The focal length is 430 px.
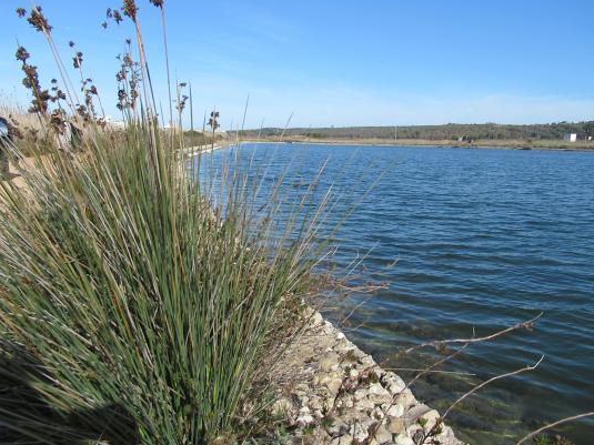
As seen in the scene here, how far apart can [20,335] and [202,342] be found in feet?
2.42

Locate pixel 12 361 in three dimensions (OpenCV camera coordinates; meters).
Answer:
(-1.18, 0.58, 1.77)

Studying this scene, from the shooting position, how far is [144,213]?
2.20 metres

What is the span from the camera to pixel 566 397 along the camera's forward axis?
4.81 metres

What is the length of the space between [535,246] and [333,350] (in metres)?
9.25

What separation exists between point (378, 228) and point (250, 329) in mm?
10597

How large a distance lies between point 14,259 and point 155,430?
40.7 inches

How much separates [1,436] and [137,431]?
587mm

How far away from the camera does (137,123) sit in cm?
240

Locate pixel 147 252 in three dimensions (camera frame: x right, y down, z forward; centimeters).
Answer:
(-71, 14, 202)

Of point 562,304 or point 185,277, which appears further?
point 562,304

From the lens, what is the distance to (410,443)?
3.01 m

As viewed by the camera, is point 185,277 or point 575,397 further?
point 575,397

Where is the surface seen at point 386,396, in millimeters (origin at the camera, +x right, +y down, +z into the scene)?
(725, 1407, 3511)

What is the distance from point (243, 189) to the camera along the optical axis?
287cm

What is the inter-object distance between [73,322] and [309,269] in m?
1.76

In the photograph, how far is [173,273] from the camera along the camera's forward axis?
6.68ft

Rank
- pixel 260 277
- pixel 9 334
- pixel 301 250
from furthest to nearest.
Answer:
pixel 301 250, pixel 260 277, pixel 9 334

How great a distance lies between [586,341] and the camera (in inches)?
242

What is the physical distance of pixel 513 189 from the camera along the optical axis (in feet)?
79.5

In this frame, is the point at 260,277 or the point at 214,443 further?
the point at 260,277

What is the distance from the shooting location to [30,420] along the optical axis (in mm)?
1732

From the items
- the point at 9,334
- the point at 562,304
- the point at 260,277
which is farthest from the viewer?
the point at 562,304
